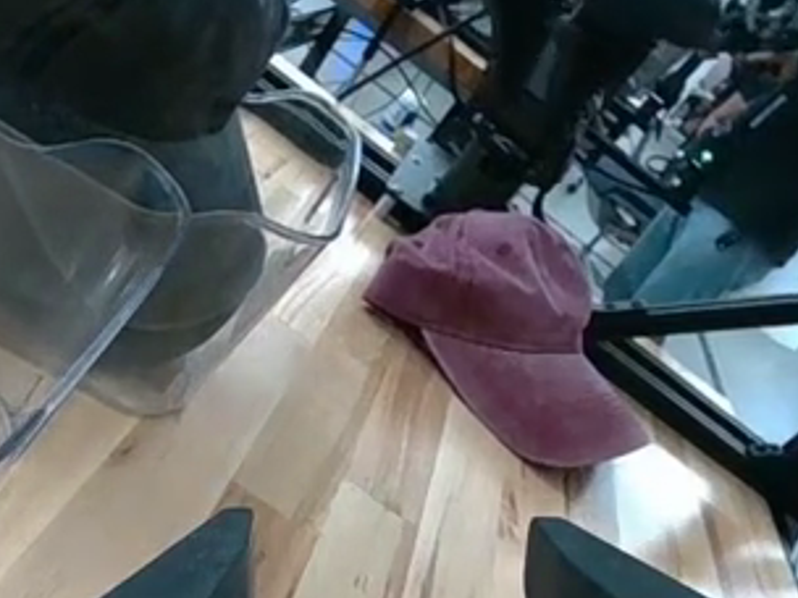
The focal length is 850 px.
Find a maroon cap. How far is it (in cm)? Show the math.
Pixel: (479, 281)
Endpoints: (426, 230), (635, 448)
Size in pixels = sqrt((635 - 426)^2 + (448 - 230)^2) = 302 px
Physical size: about 18.9 cm
Distance = focal length * physical size / size in pixels = 850 * 18.9 / 302 = 53.2 cm
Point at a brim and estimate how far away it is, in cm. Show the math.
Pixel: (549, 405)
Endpoints: (525, 457), (541, 356)
Size in pixels = sqrt((541 - 525)^2 + (457 - 356)^2) = 102 px
Physical size: about 6.4 cm
Distance = focal length * physical size / size in pixels = 850 * 6.4 / 102 = 53.3 cm
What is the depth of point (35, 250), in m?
0.30
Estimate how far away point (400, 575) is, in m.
0.37
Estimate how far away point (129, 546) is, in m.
0.30
